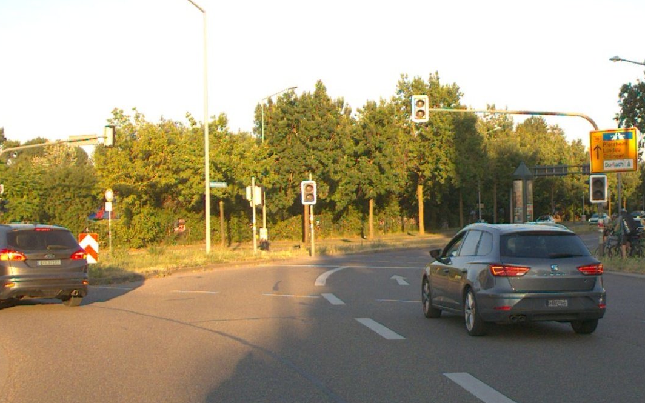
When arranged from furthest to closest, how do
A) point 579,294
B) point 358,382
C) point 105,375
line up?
1. point 579,294
2. point 105,375
3. point 358,382

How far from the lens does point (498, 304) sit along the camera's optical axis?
11.8 meters

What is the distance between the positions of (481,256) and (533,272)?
3.91ft

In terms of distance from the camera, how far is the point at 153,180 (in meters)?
60.5

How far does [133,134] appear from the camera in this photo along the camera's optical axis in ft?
202

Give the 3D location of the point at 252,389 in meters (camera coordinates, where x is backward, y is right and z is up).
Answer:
(-8.69, -0.61, -1.58)

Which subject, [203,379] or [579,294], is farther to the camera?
[579,294]

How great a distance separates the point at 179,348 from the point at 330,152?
5731cm

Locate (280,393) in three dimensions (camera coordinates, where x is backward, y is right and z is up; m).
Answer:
(-8.48, -0.36, -1.58)

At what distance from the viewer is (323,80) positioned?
228 feet

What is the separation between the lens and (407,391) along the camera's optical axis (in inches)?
333

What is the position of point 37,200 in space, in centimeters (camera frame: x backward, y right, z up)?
(-5891, -1659, 3)

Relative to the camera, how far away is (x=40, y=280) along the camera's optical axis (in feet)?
55.7

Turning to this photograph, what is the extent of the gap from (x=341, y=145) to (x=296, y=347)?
62.1 meters

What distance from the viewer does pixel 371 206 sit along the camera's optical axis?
261ft

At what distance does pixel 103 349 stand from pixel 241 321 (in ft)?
11.3

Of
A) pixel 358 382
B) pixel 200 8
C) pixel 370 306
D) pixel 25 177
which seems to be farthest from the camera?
pixel 25 177

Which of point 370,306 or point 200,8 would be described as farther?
point 200,8

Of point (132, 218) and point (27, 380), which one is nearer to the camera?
point (27, 380)

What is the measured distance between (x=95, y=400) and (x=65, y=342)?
168 inches

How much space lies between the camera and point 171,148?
6118 cm

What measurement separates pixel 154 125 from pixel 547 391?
6055cm

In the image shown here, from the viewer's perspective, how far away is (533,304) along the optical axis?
11473 mm
